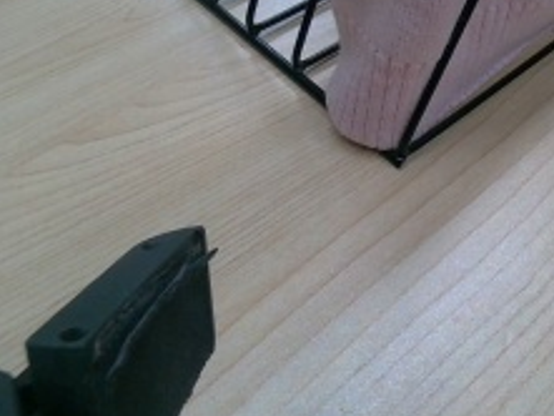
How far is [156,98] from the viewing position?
234 millimetres

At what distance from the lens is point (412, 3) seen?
0.157 m

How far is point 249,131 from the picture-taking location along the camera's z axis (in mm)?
220

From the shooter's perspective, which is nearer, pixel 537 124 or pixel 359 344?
pixel 359 344

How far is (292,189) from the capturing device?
202mm

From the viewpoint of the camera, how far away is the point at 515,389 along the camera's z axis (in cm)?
15.2

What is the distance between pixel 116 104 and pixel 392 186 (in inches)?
4.61

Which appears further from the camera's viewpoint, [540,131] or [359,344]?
[540,131]

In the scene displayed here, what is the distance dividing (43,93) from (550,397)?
22.2cm

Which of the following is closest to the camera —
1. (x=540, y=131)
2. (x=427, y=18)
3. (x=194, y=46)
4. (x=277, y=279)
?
(x=427, y=18)

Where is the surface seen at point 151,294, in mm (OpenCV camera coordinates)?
(-18, 12, 82)

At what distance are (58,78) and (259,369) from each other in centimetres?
15.5

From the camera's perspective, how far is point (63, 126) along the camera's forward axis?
0.231 m

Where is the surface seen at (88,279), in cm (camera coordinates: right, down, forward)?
(-6.1, 2.4, 19.1)

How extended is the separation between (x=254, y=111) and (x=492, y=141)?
0.096 metres

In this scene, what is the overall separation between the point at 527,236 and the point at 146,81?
0.166 metres

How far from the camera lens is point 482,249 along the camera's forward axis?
7.05 inches

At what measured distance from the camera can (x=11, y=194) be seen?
21.4cm

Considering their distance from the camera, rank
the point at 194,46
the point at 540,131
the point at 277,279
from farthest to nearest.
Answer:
the point at 194,46
the point at 540,131
the point at 277,279

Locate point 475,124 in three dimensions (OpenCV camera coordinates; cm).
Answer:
(8.0, -3.4, 21.1)

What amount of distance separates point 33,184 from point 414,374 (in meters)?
0.152

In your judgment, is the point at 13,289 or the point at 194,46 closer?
the point at 13,289

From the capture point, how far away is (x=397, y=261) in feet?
0.591
